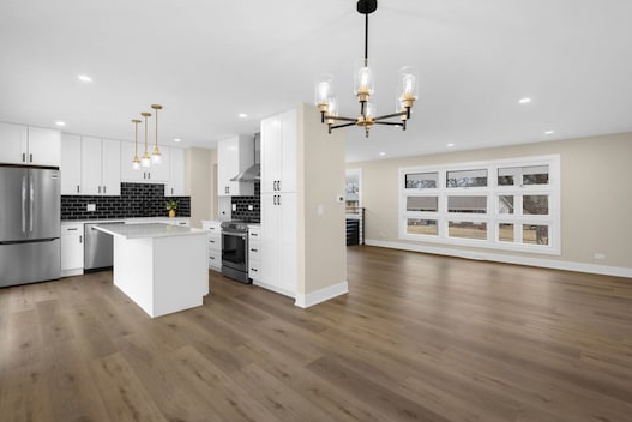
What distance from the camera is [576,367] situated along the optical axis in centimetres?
255

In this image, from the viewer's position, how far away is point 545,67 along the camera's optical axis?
279 centimetres

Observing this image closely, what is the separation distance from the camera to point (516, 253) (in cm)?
662

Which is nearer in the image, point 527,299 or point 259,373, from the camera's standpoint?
point 259,373

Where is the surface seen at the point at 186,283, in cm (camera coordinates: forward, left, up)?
(355, 153, -84)

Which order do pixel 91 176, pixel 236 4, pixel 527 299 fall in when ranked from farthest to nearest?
pixel 91 176 > pixel 527 299 > pixel 236 4

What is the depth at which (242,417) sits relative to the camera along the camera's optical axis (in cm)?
186

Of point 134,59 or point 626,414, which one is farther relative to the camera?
point 134,59

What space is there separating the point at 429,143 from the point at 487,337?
13.9 ft

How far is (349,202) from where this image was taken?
10224 millimetres

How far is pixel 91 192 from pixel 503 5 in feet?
20.6

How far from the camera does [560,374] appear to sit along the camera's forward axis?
2446 millimetres

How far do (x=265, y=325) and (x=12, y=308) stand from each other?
3.04 m

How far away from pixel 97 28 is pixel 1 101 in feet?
8.68

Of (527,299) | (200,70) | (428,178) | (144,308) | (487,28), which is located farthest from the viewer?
(428,178)

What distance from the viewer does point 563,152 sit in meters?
6.01

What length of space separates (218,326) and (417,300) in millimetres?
2497

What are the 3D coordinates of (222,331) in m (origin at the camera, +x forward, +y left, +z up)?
(3.01, 0.93, -1.17)

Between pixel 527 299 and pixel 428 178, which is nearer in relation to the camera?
pixel 527 299

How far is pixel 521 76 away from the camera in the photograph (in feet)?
9.76

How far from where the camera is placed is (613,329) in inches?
130

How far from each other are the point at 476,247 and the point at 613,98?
4067mm

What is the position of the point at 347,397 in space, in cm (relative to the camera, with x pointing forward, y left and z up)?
(209, -19, -121)
